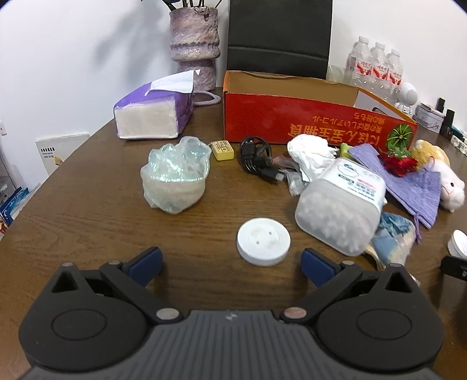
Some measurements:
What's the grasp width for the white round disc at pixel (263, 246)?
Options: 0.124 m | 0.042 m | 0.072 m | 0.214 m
0.042 m
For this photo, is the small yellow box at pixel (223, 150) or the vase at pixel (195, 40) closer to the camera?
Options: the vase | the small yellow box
the small yellow box
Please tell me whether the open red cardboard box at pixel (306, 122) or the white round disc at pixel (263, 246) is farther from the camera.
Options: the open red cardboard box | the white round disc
the open red cardboard box
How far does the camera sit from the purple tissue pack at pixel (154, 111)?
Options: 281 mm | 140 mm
281 mm
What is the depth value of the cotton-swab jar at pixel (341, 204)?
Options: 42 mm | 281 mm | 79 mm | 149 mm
149 mm
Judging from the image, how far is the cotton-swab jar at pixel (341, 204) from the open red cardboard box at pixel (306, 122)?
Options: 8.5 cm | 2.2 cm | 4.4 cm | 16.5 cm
16.5 cm
